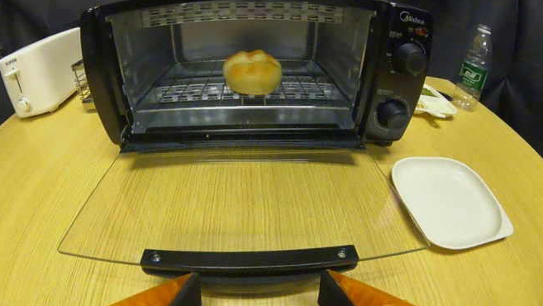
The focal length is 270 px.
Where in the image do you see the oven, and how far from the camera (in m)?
[399,88], 0.233 m

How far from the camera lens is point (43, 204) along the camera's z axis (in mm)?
203

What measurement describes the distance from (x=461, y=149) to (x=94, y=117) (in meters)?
0.558

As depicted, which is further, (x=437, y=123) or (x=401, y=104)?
(x=437, y=123)

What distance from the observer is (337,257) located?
14.6 cm

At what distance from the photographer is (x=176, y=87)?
338mm

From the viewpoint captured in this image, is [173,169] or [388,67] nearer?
[388,67]

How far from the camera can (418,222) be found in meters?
0.205

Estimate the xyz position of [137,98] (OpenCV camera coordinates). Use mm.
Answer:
(-149, -72, 264)

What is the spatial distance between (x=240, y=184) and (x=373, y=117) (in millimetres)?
156

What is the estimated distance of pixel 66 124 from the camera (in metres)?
0.337

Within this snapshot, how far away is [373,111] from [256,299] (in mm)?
222

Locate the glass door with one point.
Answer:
[243, 207]

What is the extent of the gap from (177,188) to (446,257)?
0.847 ft

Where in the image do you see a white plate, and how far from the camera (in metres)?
[451, 203], 0.223 metres

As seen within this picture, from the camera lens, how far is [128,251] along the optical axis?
6.92 inches

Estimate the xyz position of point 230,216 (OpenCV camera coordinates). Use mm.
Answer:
(-35, 60, 214)

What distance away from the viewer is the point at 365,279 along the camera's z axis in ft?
0.542

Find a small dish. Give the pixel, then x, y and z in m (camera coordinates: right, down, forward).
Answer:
[431, 103], at (0.278, -0.100, 0.392)

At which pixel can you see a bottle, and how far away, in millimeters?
[473,68], 365 millimeters

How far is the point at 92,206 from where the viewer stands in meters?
0.211

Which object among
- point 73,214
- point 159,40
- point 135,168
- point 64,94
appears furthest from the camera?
point 64,94

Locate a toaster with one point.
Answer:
[38, 81]
